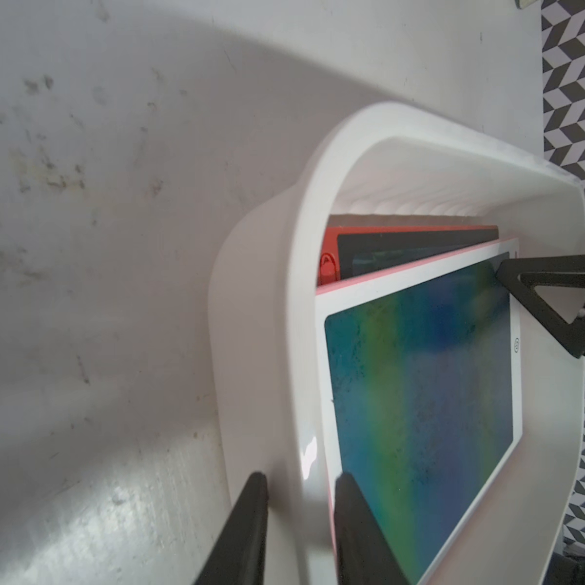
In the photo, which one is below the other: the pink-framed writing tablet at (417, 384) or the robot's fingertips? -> the robot's fingertips
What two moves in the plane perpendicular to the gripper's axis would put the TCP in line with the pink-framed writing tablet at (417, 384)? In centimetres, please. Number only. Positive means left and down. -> -7.2, 2.1
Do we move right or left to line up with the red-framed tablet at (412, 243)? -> right
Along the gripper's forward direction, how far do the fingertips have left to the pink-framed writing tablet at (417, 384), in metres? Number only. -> 0.071
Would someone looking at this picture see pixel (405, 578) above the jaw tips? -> no
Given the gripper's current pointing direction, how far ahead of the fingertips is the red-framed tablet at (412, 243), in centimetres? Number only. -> 10.4
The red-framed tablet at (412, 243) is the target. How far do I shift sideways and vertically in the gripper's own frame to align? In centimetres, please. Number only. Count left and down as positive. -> -7.1, -3.9
